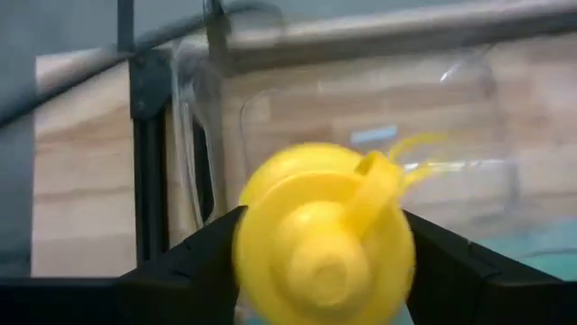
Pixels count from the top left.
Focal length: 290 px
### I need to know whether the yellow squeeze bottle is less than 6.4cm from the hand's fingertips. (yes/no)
yes

